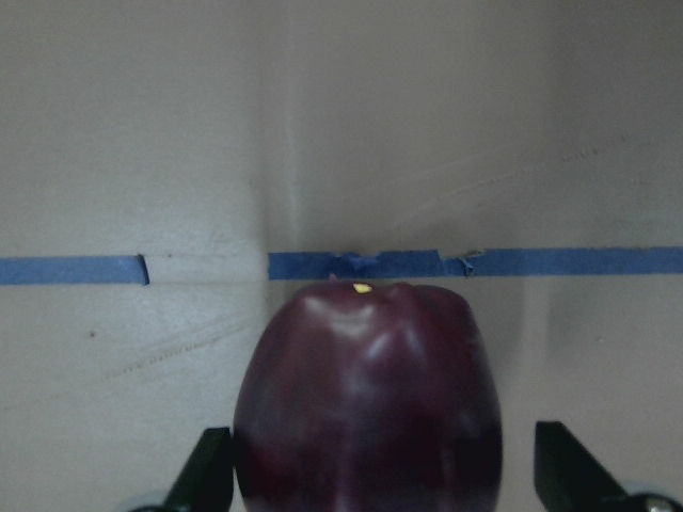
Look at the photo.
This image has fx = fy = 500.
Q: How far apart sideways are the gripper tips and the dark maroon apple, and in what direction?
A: 0.2 in left
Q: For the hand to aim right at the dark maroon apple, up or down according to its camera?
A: up
